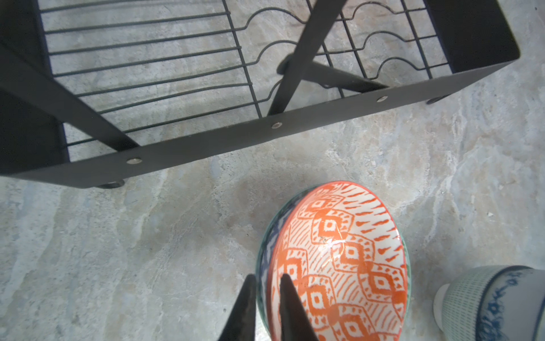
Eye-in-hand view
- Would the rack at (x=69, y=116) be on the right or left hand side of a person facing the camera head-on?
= right
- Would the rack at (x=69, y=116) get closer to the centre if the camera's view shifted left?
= yes
